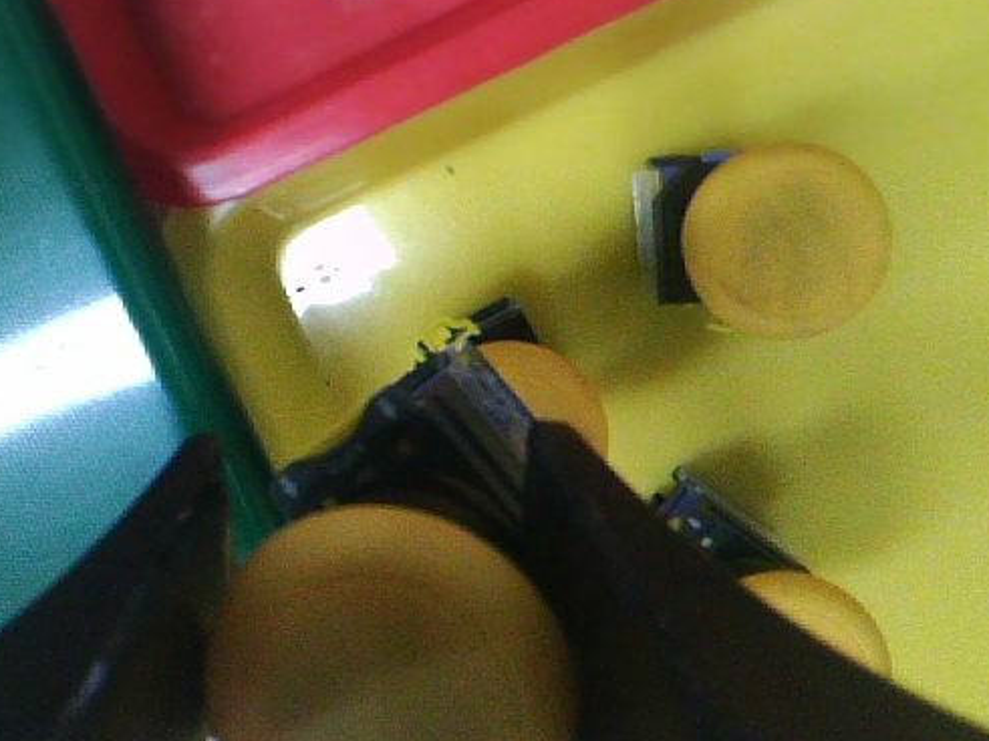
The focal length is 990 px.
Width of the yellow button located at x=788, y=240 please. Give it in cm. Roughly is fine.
4 centimetres wide.
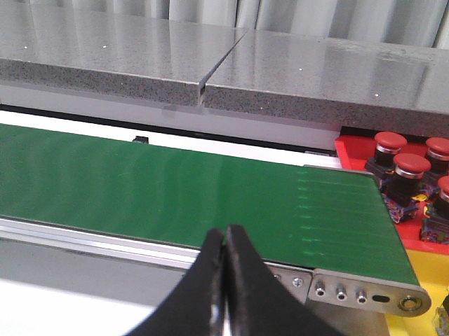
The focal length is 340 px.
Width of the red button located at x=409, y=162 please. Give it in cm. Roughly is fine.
4 centimetres wide.
